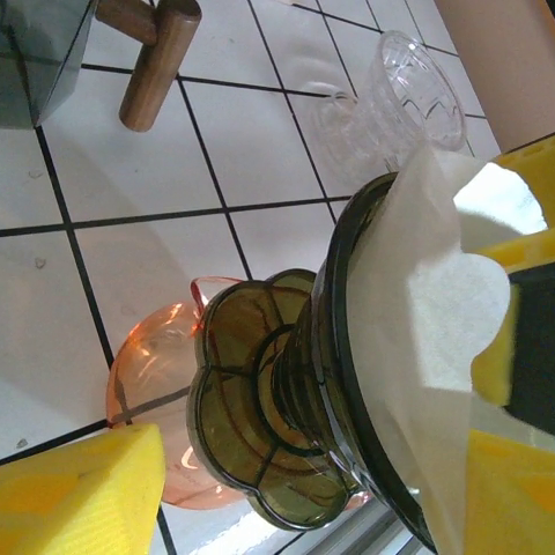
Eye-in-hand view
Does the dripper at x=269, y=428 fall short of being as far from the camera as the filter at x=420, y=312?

no

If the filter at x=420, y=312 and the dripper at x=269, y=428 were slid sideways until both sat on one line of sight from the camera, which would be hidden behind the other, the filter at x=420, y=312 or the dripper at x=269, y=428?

the dripper

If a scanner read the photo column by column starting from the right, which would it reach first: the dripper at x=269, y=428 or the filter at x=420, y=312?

the filter

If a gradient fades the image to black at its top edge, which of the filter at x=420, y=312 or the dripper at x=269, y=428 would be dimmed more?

the filter

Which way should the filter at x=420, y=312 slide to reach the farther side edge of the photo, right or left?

left

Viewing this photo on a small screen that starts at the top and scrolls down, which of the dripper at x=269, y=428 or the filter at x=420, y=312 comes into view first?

the filter

